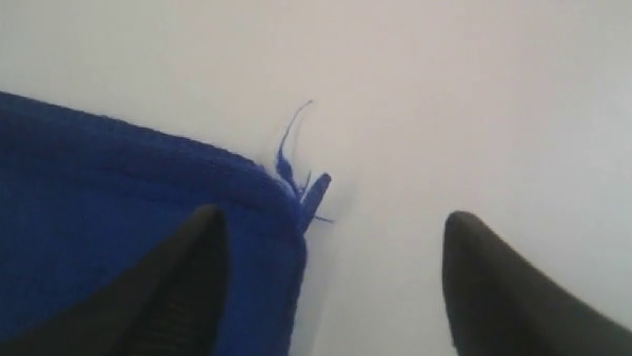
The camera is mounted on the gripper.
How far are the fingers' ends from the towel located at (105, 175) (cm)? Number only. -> 9
